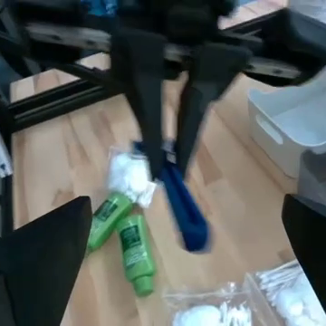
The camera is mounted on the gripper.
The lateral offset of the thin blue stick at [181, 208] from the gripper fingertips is 0.5 cm left.
